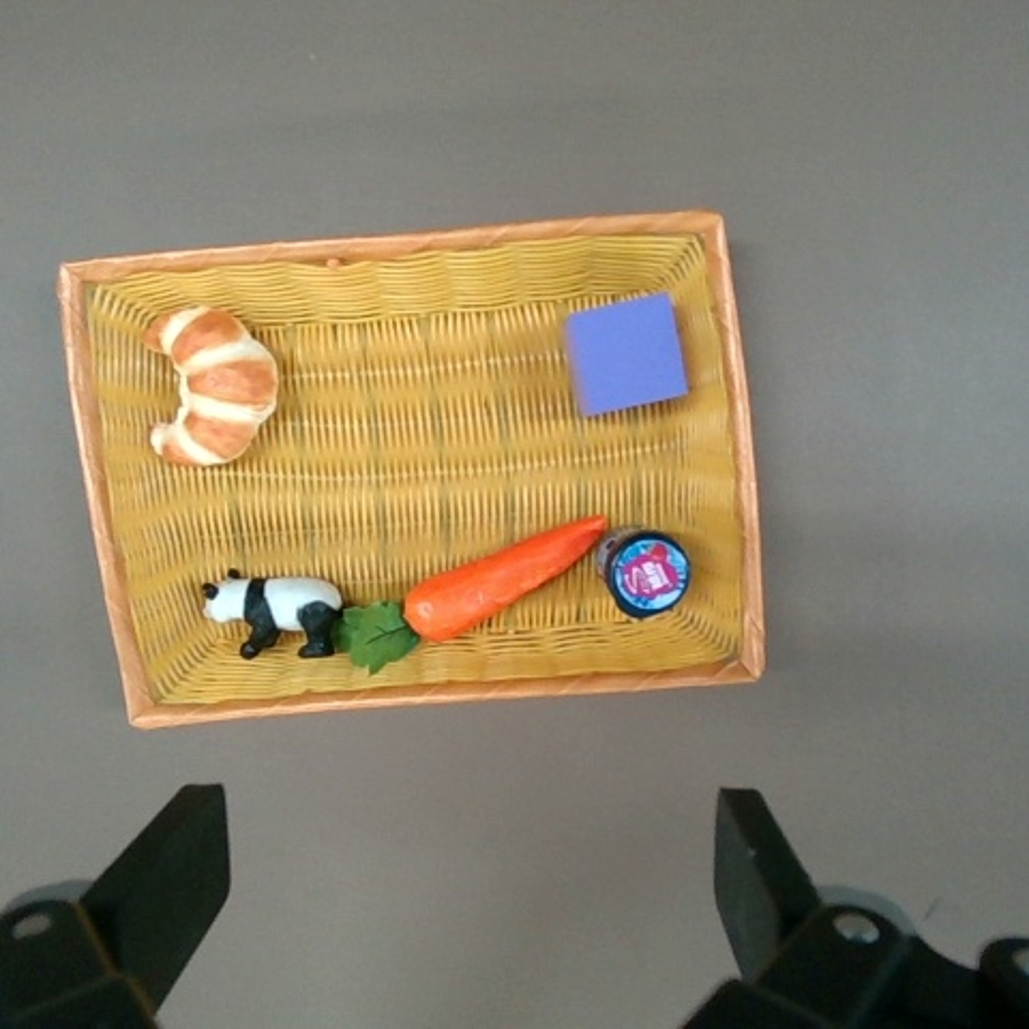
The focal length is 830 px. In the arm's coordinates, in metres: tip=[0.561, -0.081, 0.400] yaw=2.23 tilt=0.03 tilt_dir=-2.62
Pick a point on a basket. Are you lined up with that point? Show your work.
Basket: at (427, 440)
Spot straight below the gripper: (506, 586)
Gap right in the image ≈ -0.051 m
Gap up in the image ≈ 0.095 m
Image right, in the arm's axes = (cos(yaw), sin(yaw)) = (cos(2.23), sin(2.23)) = (-0.612, 0.790)
Image up, in the arm's axes = (-sin(yaw), cos(yaw)) = (-0.790, -0.612)
Move = gap right × image right + gap up × image up = -0.051 × (-0.612, 0.790) + 0.095 × (-0.790, -0.612) = (-0.044, -0.098) m
Goal = tip + move = (0.561, -0.081) + (-0.044, -0.098) = (0.517, -0.179) m
Length of the move = √((-0.044)² + (-0.098)²) = 0.107 m
Lined up (within 0.02 m)? 0.107 ≥ 0.02, so no
